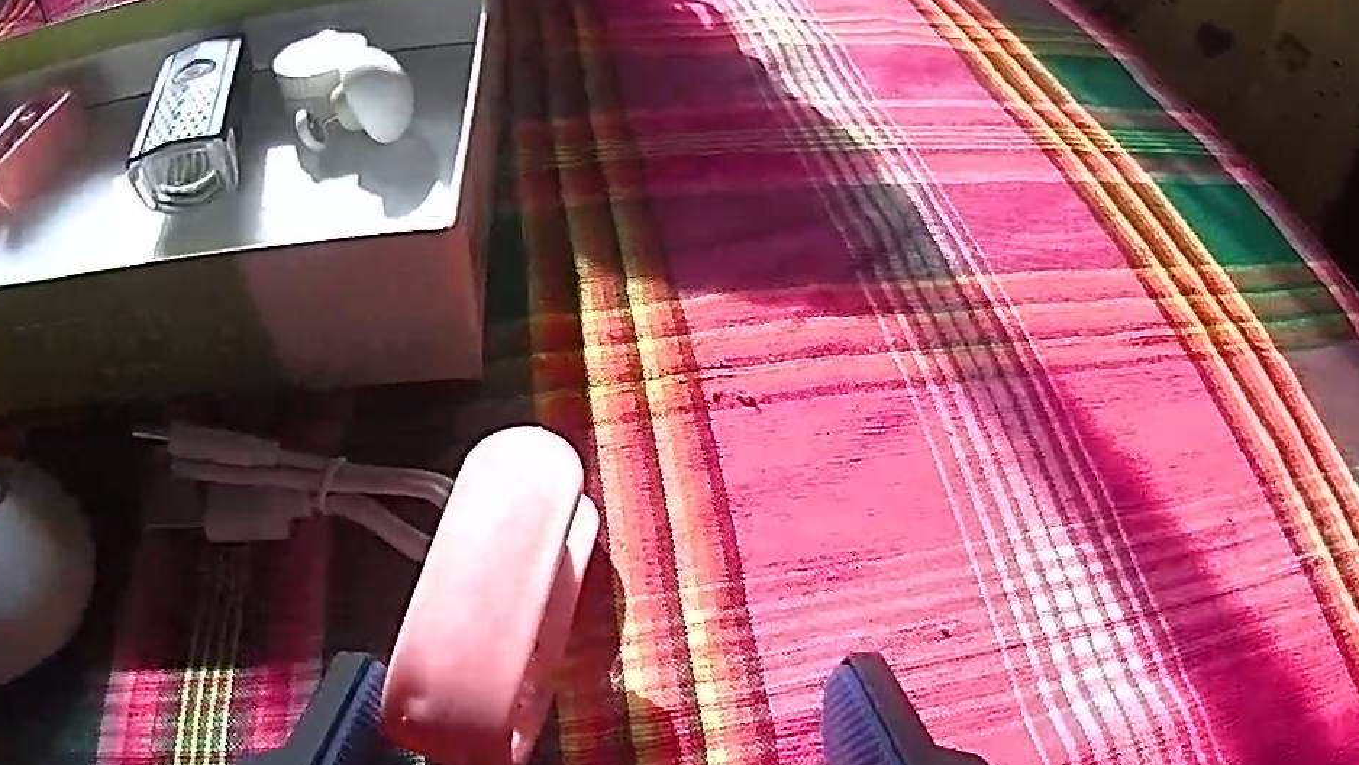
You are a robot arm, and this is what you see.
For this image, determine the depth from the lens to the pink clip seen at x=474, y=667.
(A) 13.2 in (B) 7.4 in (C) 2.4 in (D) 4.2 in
(D)
